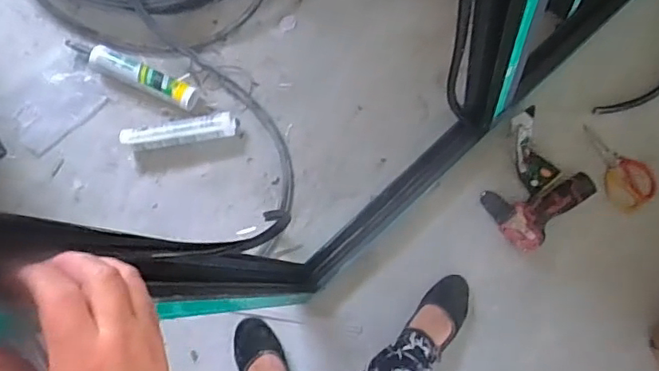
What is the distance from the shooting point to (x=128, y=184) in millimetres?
1179

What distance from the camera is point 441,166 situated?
1.115 meters

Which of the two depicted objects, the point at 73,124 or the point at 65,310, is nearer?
the point at 65,310

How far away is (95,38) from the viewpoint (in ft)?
3.807

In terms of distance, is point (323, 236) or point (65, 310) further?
point (323, 236)

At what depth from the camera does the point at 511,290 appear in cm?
119.7

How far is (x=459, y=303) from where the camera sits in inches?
43.69

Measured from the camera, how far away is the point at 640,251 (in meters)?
1.145

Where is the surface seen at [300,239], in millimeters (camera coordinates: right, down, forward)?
(-60, 114, 1167)

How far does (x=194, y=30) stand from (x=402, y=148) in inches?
19.74

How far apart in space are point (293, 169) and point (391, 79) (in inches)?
11.12

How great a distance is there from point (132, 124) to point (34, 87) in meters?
0.215

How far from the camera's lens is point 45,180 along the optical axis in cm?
118.9

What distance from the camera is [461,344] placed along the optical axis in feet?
3.736

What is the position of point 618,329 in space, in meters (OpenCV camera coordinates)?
(0.608, 0.303, 1.126)

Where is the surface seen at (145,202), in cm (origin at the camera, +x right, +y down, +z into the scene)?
(-38.4, 3.4, 117.7)

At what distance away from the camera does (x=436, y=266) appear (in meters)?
1.168

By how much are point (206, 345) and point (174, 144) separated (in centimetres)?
42.1

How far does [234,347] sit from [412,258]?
0.410 m

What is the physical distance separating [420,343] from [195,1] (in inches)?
32.09
